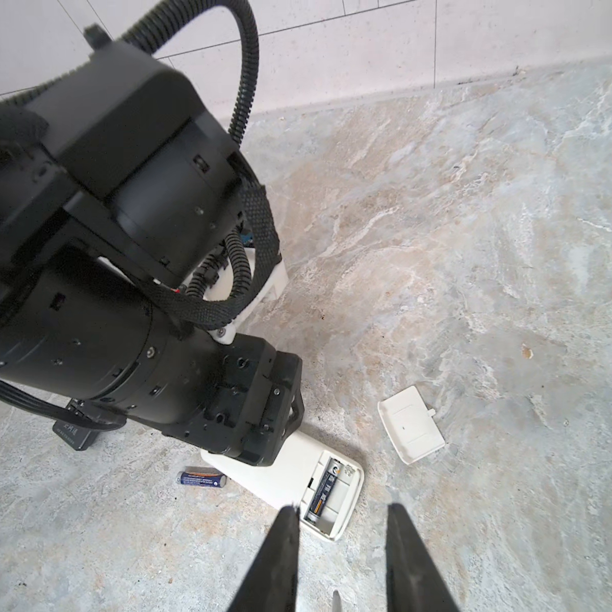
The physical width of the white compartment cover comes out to 4.0 cm.
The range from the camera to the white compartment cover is 26.8 cm.
